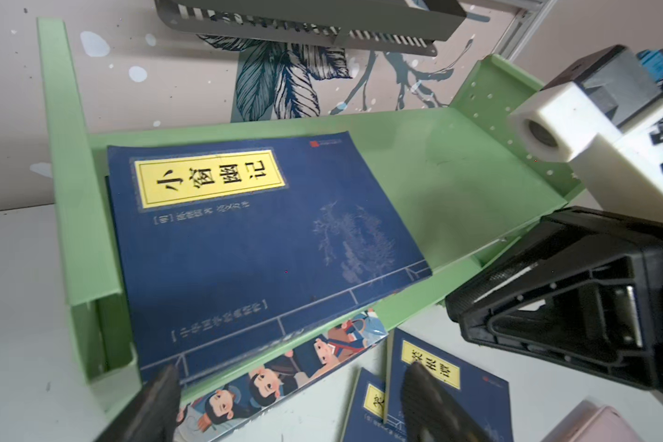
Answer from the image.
Q1. For alignment with the cartoon book at 212,416, what lateral step should the arm take? Use a full sentence.
A1. Centering the tool tip on the cartoon book at 212,416 calls for a sideways translation of 60 mm left.

Q2. How far am I from the navy book at 265,240, measured at the fingertips? Reply in plain English.
A2. Straight-line range from the fingertips to the navy book at 265,240: 102 mm.

Q3. For the fingers to point straight at the yellow label at 193,178, how much horizontal and vertical travel is needed? Use a full sentence.
A3. In the wrist camera view, aligning the jaws with the yellow label at 193,178 takes a move of 58 mm left and 9 mm up.

Q4. Along the tool's pointing axis, how far past the tip is the cartoon book at 212,416? Use a full sentence.
A4. The approach depth from the fingertips to the cartoon book at 212,416 is about 90 mm.

Q5. How far does the TCP still need to travel forward to reach the level of the yellow label at 193,178? Use a full sentence.
A5. Along the gripper's pointing direction, the yellow label at 193,178 lies ahead of the fingertips by 122 mm.

